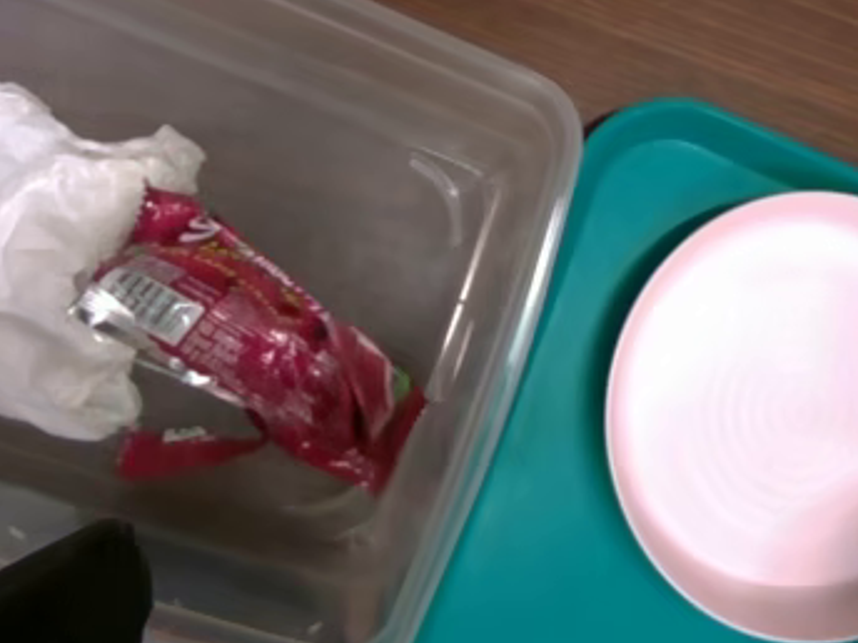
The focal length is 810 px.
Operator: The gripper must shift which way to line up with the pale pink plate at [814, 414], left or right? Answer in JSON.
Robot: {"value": "right"}
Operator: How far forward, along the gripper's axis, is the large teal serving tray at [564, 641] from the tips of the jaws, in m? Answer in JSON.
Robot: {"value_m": 0.16}
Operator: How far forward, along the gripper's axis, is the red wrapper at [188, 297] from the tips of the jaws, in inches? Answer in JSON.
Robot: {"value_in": 6}
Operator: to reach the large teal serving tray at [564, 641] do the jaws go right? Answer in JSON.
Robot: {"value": true}
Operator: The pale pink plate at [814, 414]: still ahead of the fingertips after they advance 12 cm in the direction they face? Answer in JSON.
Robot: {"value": true}
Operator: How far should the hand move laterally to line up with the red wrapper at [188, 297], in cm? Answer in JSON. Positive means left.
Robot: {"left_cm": 11}
